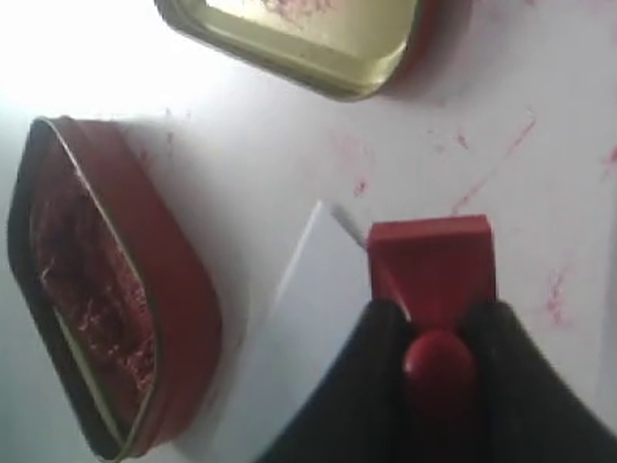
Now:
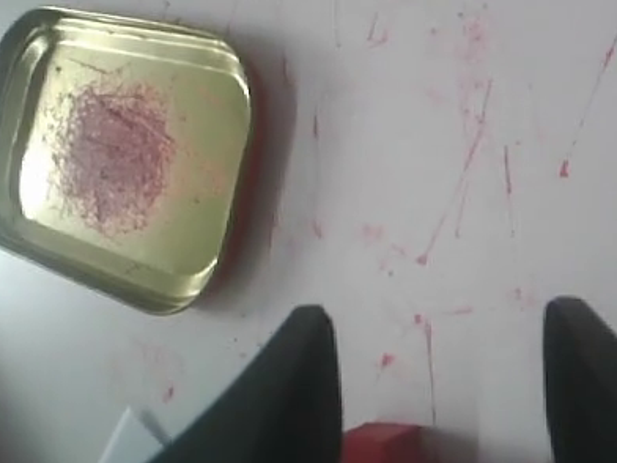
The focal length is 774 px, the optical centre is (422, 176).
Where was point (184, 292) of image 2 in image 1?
[372, 78]
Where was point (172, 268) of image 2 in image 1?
[358, 52]
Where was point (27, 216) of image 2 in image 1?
[209, 3]
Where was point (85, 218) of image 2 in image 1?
[266, 1]
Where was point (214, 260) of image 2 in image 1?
[404, 41]
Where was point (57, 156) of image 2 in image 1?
out of view
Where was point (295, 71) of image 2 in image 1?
out of view
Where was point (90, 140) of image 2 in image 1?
out of view
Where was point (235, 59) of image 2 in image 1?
out of view
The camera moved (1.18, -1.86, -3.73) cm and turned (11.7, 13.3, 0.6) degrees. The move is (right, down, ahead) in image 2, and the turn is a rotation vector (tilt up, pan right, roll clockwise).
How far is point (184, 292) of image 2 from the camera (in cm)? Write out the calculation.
In image 1: (372, 78)
Lens distortion: small
Without the rotation = (372, 78) rotated by (-11.7, -13.3, -0.6) degrees = (185, 238)
Shift in y = 238 - 292 = -54 px
Pixels from centre = 238 - 176 = 62 px
Depth = (focal length * move down - pixels from centre * move ahead) / shift = (774 * (-1.86) - 62 * (-3.73)) / (-54) = (-1439.64 - (-231.26)) / (-54) = -1208.38 / (-54) = 22.4 cm
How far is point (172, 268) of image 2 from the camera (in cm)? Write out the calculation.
In image 1: (358, 52)
Lens distortion: small
Without the rotation = (358, 52) rotated by (-11.7, -13.3, -0.6) degrees = (171, 211)
Shift in y = 211 - 268 = -57 px
Pixels from centre = 211 - 176 = 35 px
Depth = (focal length * move down - pixels from centre * move ahead) / shift = (774 * (-1.86) - 35 * (-3.73)) / (-57) = (-1439.64 - (-130.55)) / (-57) = -1309.09 / (-57) = 23.0 cm
